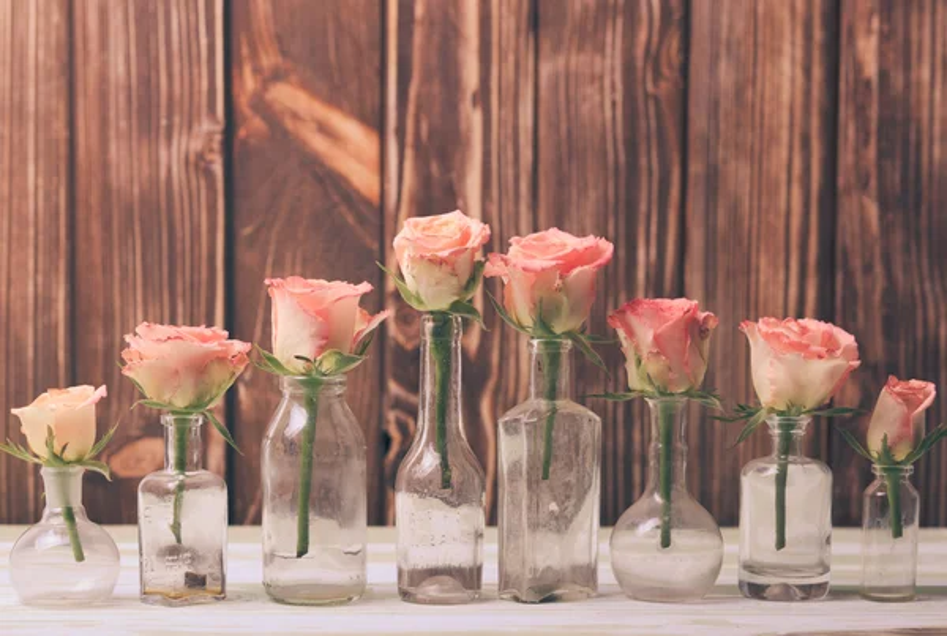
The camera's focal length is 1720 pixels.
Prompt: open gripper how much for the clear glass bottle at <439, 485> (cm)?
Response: ~4.0 cm

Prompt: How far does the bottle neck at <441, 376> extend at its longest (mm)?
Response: ~59 mm

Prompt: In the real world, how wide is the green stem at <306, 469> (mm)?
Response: ~5 mm

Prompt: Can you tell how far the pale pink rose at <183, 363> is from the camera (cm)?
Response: ~76.4 cm

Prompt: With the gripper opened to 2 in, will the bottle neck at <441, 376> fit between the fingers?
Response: yep

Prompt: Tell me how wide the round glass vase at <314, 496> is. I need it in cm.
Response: ~4.6 cm

